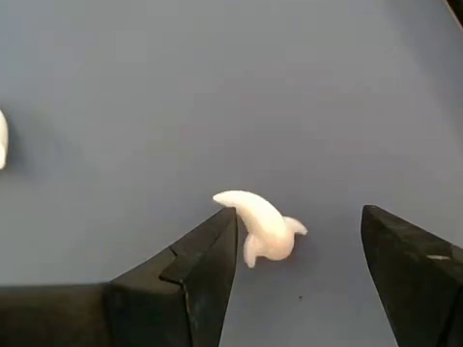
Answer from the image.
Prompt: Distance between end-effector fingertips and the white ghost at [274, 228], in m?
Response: roughly 0.010 metres

